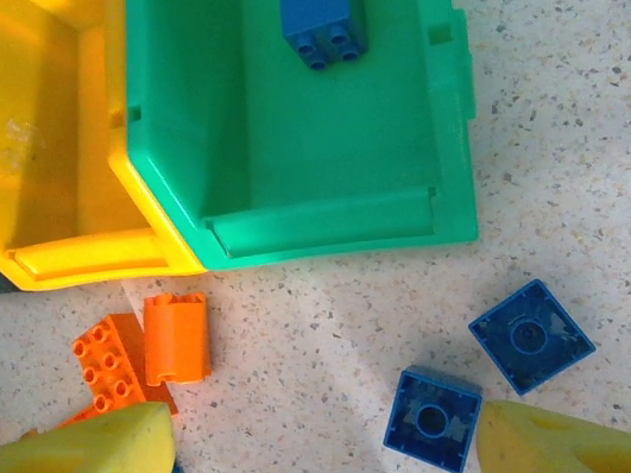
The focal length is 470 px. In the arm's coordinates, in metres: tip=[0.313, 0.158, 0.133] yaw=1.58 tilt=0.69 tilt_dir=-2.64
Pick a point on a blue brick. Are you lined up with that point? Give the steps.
Blue brick: at (433, 420)
Going straight down, the gripper lands at: (417, 369)
Error right in the picture ≈ 0.006 m
Error up in the picture ≈ -0.020 m
Picture right, in the arm's axes = (cos(yaw), sin(yaw)) = (cos(1.58), sin(1.58)) = (-0.009, 1.000)
Picture up, in the arm's axes = (-sin(yaw), cos(yaw)) = (-1.000, -0.009)
Move = error right × picture right + error up × picture up = 0.006 × (-0.009, 1.000) + (-0.020) × (-1.000, -0.009) = (0.020, 0.006) m
Goal = tip + move = (0.313, 0.158) + (0.020, 0.006) = (0.333, 0.164) m
Length of the move = √(0.020² + 0.006²) = 0.021 m
Lined up (within 0.02 m)? 0.021 ≥ 0.02, so no
